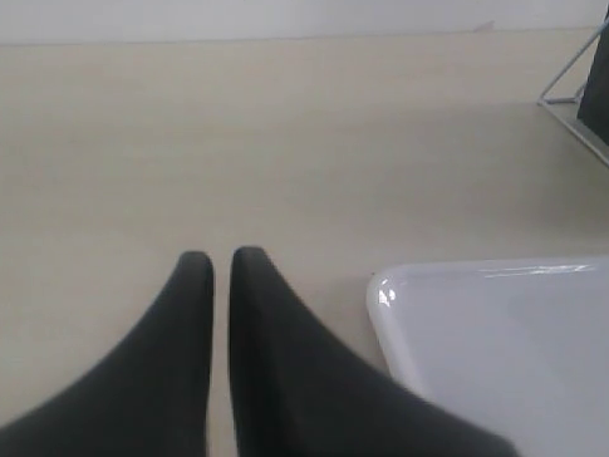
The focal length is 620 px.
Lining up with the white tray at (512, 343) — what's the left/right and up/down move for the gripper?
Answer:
6.2in right, 5.6in down.
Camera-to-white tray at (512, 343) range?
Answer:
13.4in.
